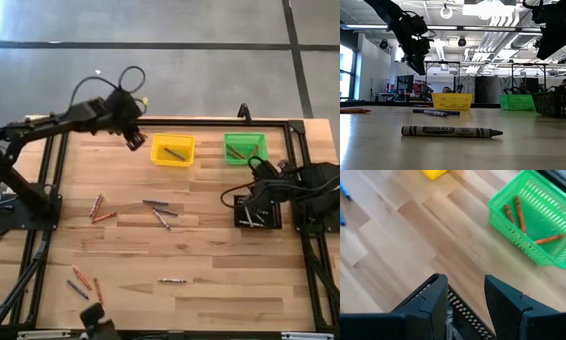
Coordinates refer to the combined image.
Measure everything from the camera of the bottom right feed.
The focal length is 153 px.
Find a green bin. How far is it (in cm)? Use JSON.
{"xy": [540, 222], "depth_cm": 29.9}
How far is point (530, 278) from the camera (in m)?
0.271
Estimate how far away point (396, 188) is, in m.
0.306
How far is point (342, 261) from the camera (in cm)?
26.1
